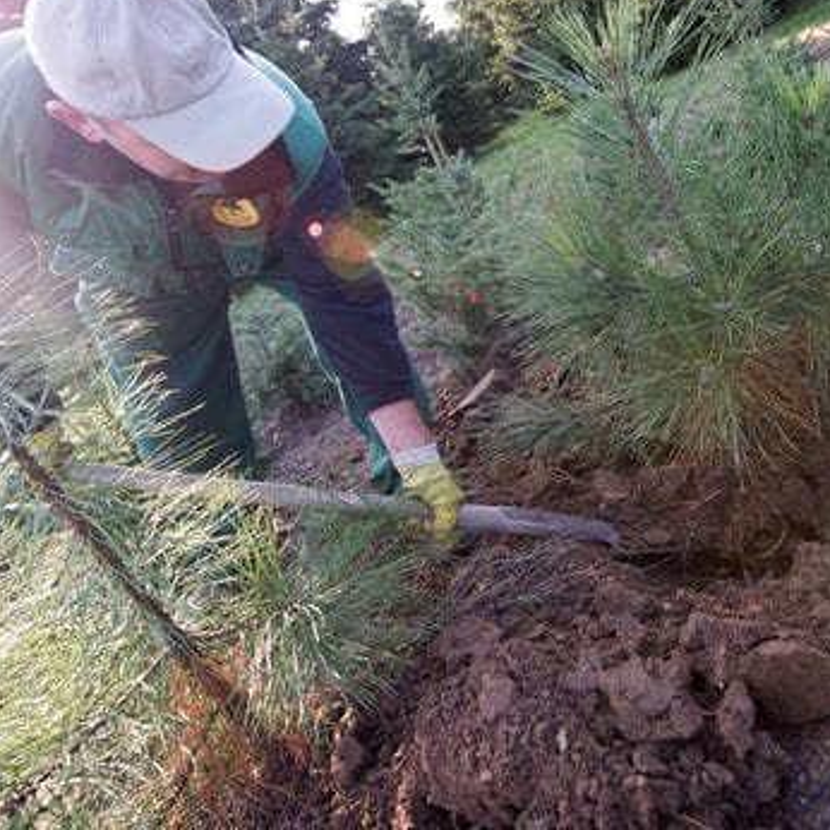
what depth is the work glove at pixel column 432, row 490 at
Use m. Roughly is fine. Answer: 1.4
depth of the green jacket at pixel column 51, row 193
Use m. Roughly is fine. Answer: 1.4
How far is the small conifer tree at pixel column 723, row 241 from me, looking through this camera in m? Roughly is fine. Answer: 1.2
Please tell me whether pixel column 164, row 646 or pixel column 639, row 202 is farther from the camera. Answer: pixel column 639, row 202
